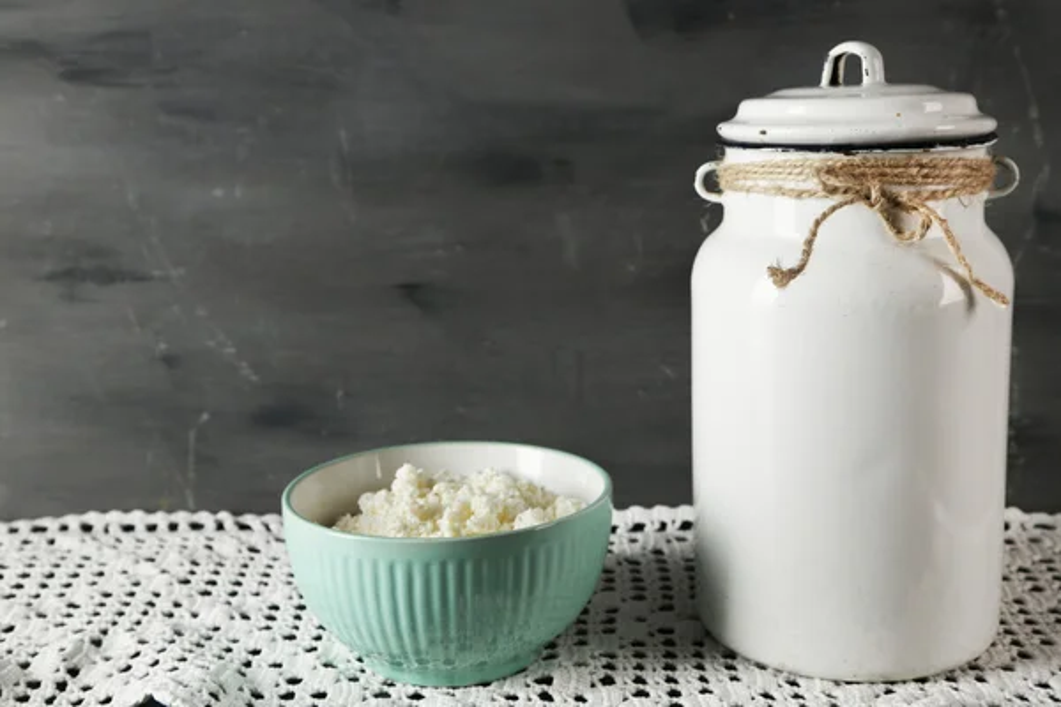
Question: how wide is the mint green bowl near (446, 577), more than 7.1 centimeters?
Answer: yep

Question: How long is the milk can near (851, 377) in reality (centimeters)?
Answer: 27 centimeters

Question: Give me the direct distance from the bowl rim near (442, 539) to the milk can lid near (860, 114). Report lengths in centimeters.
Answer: 24 centimeters

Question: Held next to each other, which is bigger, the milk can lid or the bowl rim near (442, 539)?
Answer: the bowl rim

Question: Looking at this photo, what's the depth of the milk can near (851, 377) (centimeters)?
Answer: 80 centimeters

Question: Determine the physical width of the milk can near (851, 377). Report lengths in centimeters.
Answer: 13 centimeters

